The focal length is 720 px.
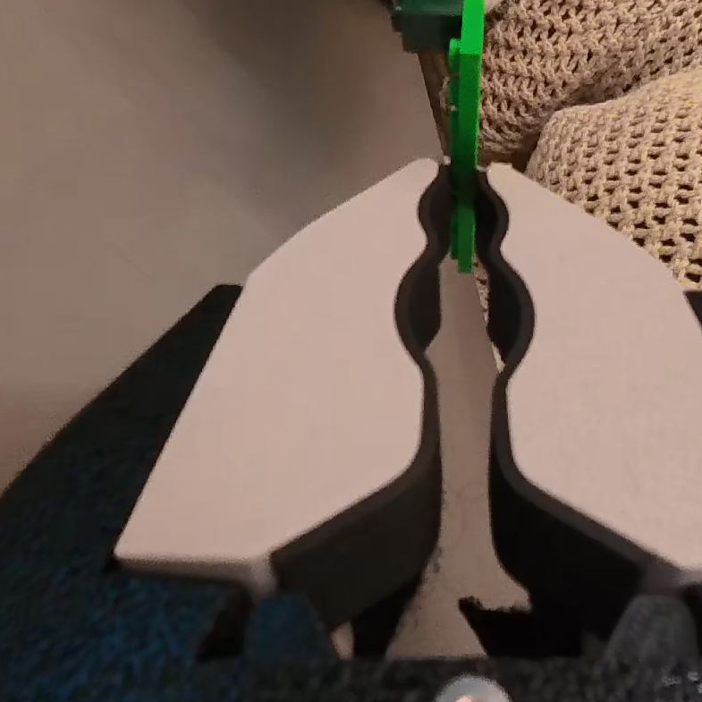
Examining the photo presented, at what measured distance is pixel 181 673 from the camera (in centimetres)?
6.0

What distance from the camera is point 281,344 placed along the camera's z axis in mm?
90

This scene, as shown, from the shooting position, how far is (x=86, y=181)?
0.155 metres

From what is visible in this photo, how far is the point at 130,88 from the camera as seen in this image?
174mm

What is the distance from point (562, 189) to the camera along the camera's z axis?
0.275 metres

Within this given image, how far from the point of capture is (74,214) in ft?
0.490

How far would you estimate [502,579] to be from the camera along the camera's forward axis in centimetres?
21.8
